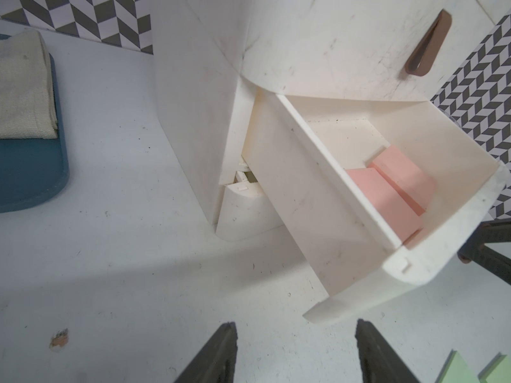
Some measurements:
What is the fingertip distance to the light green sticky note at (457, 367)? about 30.3 cm
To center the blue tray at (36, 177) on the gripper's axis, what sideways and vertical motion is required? left: 22.1 cm, up: 2.2 cm
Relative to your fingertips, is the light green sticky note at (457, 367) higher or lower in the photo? lower
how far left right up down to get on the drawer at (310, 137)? right: 1.3 cm, up: 6.7 cm
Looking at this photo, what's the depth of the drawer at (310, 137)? about 10.8 cm
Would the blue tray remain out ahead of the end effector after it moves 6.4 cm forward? yep
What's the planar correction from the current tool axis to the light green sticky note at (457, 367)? right: 21.1 cm, down: 20.0 cm
